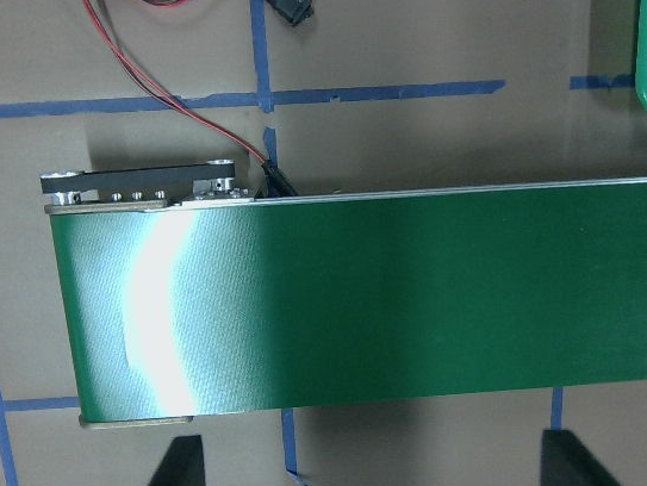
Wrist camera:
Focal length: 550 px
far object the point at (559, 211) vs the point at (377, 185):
the point at (377, 185)
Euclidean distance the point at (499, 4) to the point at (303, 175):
196 millimeters
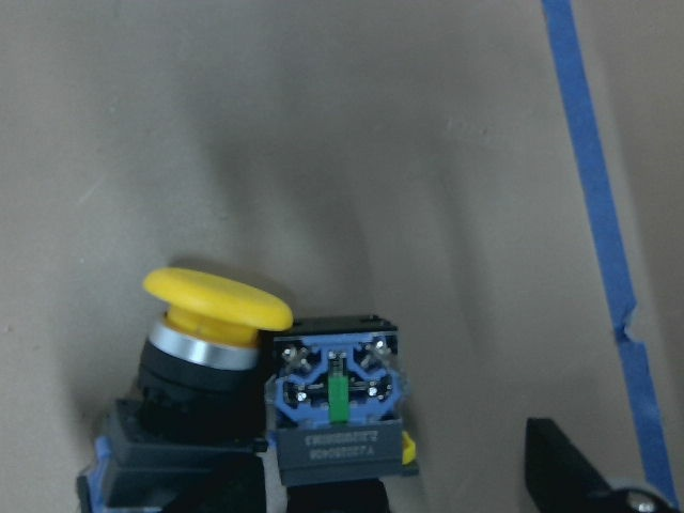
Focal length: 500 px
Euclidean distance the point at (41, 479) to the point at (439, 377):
124 millimeters
